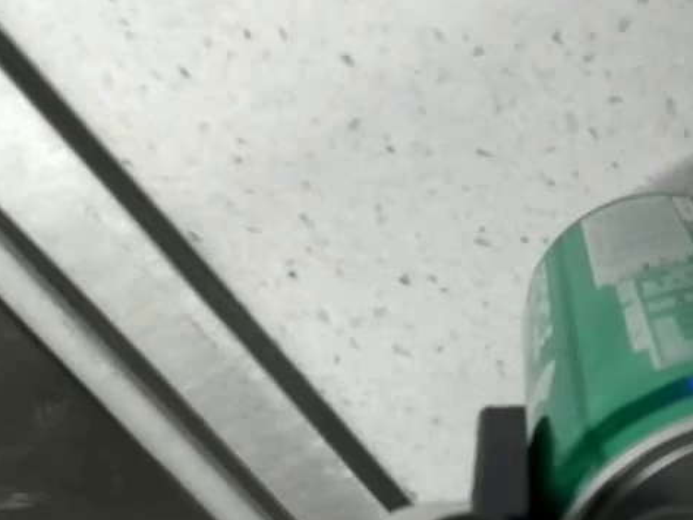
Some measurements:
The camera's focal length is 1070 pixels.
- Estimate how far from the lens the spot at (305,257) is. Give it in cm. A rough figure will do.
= 26
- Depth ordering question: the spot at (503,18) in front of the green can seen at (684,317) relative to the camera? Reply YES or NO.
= NO
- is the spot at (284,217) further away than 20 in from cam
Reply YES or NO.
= NO
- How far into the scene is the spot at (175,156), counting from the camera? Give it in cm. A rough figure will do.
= 26
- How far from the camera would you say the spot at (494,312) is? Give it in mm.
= 262
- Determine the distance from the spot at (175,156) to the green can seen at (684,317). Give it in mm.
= 144
